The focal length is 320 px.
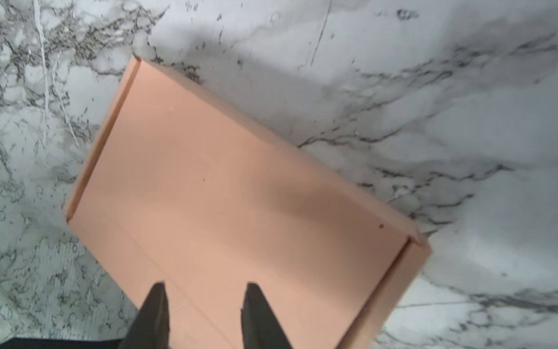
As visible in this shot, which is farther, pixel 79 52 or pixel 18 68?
pixel 18 68

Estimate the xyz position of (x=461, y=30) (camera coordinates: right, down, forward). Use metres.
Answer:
(0.080, -0.062, 0.158)

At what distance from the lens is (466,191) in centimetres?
16.4

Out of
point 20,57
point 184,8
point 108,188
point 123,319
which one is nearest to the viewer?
point 108,188

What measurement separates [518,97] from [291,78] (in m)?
0.10

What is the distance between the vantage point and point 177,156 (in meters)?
0.15

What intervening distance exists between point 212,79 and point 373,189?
0.11m

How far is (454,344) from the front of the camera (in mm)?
167

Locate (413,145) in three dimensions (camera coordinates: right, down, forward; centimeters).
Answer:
(6.0, -1.4, 16.8)

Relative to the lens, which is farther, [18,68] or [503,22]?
[18,68]

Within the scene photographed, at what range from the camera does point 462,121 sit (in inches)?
6.40

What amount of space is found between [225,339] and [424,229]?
101 millimetres

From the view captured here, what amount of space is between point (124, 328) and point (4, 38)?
267 millimetres

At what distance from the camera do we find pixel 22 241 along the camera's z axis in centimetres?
24.2

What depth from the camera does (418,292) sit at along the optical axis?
17.0cm

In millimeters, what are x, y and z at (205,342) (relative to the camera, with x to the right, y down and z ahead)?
(-36, 71, 156)

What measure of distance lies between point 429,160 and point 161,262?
135 millimetres

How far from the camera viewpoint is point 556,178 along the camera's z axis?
0.16m

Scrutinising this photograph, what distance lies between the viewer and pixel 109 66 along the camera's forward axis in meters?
0.21

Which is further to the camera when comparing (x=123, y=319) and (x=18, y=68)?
(x=18, y=68)

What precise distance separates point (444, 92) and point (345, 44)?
0.05m

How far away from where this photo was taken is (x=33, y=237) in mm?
238

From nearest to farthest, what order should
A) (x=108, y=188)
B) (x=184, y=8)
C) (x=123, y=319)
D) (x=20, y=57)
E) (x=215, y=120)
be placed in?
(x=215, y=120) → (x=108, y=188) → (x=184, y=8) → (x=123, y=319) → (x=20, y=57)
